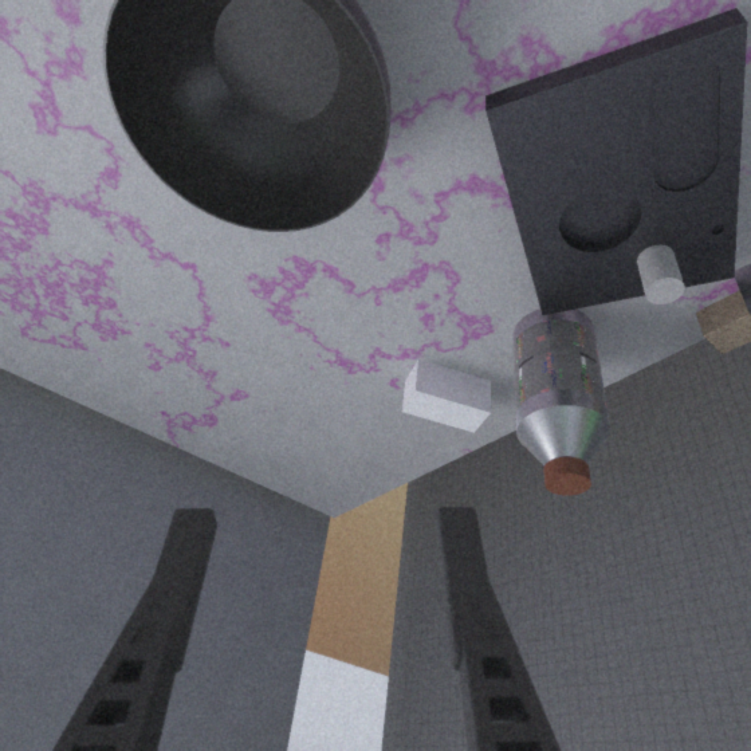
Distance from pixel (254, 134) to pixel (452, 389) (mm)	268 mm
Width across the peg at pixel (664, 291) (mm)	23 mm
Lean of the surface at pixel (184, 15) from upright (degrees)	45°
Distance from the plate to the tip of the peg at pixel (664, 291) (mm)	33 mm
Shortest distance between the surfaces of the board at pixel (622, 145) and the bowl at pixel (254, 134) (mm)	59 mm
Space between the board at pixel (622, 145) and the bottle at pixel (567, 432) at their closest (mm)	10 mm
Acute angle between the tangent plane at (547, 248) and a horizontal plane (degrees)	0°
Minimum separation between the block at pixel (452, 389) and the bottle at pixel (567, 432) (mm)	46 mm
